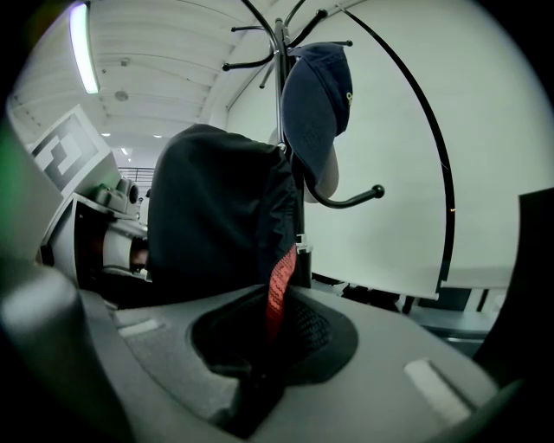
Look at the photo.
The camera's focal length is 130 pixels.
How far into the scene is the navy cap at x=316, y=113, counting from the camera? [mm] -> About 105 millimetres
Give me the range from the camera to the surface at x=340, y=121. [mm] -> About 127 millimetres
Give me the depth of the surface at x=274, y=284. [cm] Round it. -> About 9 centimetres
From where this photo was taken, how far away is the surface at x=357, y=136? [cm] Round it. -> About 41 centimetres
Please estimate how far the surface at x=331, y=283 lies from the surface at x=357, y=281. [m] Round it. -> About 0.82 metres
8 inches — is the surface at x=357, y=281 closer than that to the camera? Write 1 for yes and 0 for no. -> 0
